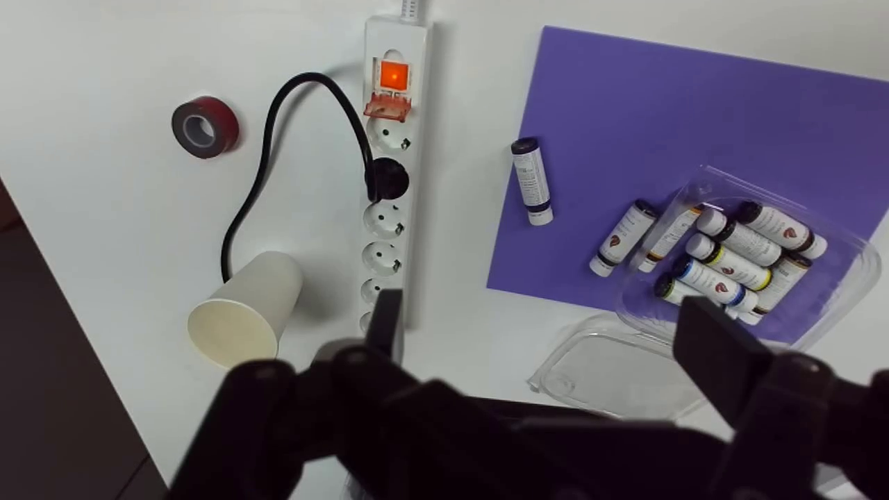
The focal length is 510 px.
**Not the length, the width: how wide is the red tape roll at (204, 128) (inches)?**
Approx. 2.3 in

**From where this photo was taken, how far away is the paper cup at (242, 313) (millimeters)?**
Approx. 459 mm

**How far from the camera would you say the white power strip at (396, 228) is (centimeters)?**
Approx. 48.8 cm

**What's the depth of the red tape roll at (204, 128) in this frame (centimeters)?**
Approx. 46.9 cm

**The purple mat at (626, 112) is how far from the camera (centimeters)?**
Approx. 43.1 cm

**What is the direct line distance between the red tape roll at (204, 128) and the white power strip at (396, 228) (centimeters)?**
Approx. 19.8 cm

